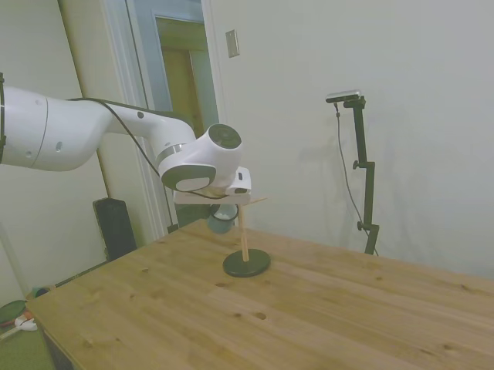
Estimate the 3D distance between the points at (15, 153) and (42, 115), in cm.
6.1
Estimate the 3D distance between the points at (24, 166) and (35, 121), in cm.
7.3
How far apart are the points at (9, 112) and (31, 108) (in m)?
0.03
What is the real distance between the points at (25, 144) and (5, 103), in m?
0.05
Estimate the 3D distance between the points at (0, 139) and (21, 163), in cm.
4.8
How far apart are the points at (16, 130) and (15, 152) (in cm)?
3.1
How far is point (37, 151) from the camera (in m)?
0.42
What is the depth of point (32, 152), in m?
0.41
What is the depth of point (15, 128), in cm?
39.2
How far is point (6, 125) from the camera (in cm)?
38.6
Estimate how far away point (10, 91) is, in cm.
40.2
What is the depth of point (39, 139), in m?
0.41
